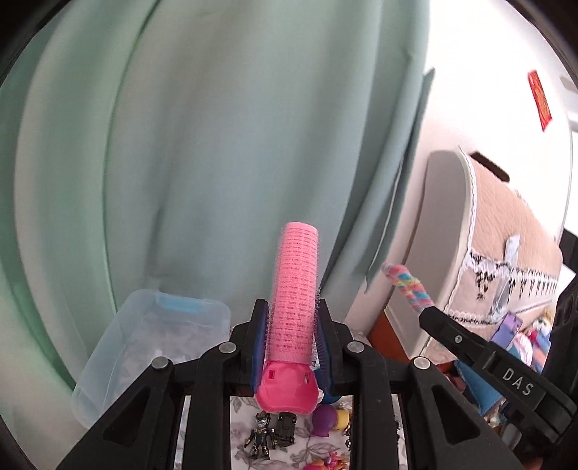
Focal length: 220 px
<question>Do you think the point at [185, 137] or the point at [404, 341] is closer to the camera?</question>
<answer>The point at [185, 137].</answer>
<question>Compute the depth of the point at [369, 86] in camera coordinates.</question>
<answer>27.6cm.</answer>
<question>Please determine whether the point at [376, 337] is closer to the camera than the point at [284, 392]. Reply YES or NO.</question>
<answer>NO.</answer>
